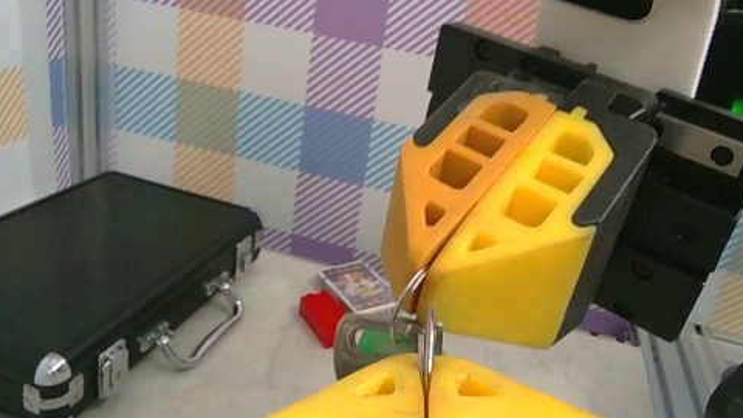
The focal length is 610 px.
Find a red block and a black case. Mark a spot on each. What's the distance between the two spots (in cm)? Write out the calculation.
Red block: at (322, 308), depth: about 59.8 cm
Black case: at (56, 293), depth: about 47.6 cm
Gap in the image plane: about 19.6 cm
Depth gap = 59.8 - 47.6 = 12.2 cm
Distance = sqrt(gap in the image plane^2 + depth gap^2) = sqrt(19.6^2 + 12.2^2) = 23.1 cm
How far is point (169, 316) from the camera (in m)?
0.525
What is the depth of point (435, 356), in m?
0.089
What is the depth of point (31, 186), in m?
0.754
